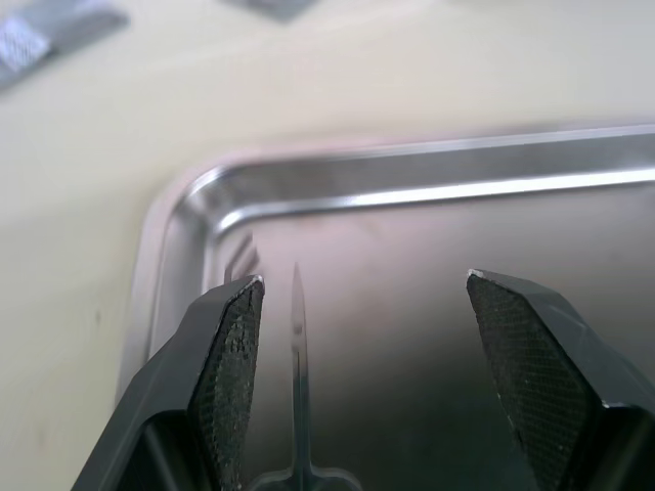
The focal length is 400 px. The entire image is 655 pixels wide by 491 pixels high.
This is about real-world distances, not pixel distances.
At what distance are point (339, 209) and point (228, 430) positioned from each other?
160mm

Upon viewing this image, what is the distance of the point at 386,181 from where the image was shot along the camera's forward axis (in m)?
0.22

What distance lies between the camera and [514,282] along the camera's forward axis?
0.09 metres

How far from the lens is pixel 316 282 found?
0.20 m

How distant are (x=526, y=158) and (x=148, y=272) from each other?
0.667 ft

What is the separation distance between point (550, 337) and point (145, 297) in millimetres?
161

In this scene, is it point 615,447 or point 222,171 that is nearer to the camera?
point 615,447

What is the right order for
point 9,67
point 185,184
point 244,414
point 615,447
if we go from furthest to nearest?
point 9,67 > point 185,184 > point 244,414 > point 615,447

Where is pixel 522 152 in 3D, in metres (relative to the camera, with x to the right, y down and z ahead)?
(0.105, -0.051, 0.218)

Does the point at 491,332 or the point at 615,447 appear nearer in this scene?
the point at 615,447

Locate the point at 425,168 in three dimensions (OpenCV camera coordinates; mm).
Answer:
(52, -42, 219)

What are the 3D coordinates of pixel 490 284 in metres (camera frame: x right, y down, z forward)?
(0.036, 0.009, 0.090)

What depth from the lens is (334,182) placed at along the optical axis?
0.22 metres

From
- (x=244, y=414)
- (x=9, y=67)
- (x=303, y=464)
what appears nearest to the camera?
(x=244, y=414)

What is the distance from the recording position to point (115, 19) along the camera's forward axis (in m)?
0.37

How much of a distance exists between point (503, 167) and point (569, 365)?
180mm

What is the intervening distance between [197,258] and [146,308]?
32 mm

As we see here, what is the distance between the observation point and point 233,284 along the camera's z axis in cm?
8.9

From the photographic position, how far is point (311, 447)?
147mm

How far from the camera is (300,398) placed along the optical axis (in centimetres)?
16.2

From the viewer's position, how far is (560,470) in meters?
0.06

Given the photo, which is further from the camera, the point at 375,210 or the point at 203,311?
the point at 375,210
